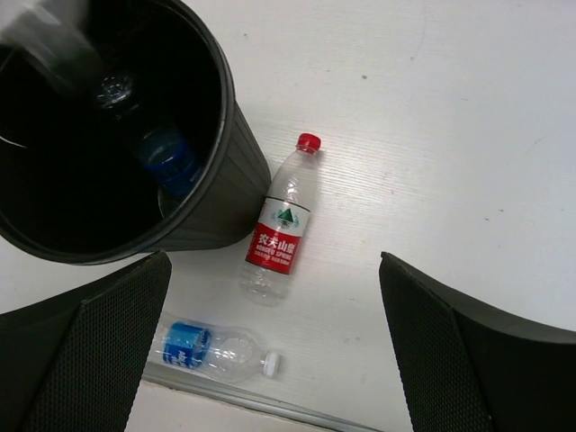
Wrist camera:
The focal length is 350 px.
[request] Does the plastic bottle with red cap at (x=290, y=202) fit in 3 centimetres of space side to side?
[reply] no
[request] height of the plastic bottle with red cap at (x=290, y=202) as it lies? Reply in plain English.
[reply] Its top is 6.2 centimetres up.
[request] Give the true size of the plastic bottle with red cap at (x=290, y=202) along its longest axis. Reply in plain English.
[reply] Probably 24.9 centimetres.
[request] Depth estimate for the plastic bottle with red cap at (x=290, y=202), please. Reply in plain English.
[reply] About 45.5 centimetres.
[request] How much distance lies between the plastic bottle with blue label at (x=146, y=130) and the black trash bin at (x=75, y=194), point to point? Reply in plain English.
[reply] That's roughly 10.6 centimetres.
